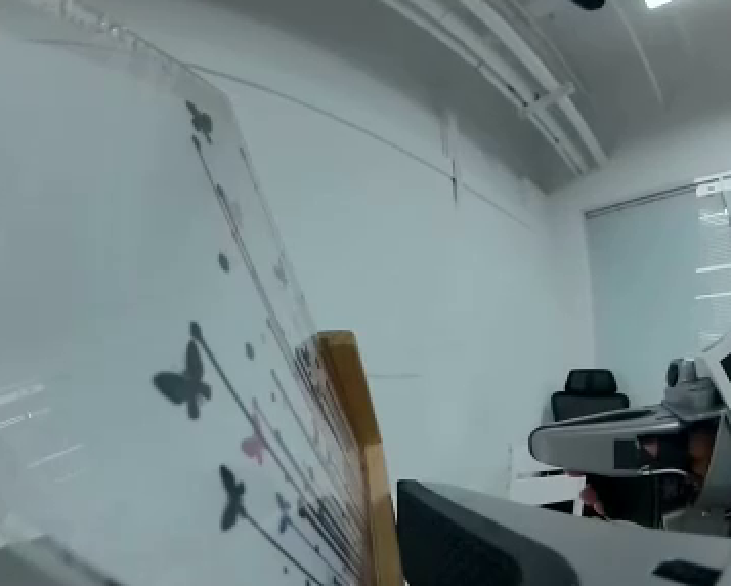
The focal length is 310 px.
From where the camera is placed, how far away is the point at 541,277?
2.23 m

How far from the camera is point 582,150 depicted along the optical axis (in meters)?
2.15

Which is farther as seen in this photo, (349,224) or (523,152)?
(523,152)

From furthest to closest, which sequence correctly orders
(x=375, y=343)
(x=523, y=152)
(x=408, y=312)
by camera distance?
1. (x=523, y=152)
2. (x=408, y=312)
3. (x=375, y=343)

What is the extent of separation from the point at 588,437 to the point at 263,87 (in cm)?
140.7

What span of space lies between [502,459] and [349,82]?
7.222ft

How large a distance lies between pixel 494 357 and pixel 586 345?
1025mm

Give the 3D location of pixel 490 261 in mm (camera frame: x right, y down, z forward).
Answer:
(737, -196, 1795)

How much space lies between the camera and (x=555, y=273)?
238.7cm

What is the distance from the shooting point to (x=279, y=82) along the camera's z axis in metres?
1.14

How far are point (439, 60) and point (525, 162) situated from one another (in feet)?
3.56

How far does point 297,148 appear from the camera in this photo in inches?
44.64

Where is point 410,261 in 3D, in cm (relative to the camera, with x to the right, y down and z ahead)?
(20.0, -14.2, 138.0)

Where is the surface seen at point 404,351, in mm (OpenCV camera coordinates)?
(165, 242, 1273)

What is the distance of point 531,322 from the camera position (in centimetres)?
201.6

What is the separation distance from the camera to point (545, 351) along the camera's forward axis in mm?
2112

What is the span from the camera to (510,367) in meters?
1.77

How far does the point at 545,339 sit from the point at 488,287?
2.701 ft

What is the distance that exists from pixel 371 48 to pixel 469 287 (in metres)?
1.45

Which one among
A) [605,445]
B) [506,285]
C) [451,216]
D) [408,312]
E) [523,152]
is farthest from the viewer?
[523,152]

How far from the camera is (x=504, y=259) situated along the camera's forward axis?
6.243ft

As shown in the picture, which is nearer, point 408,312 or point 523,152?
point 408,312

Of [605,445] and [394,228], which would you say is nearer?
[605,445]
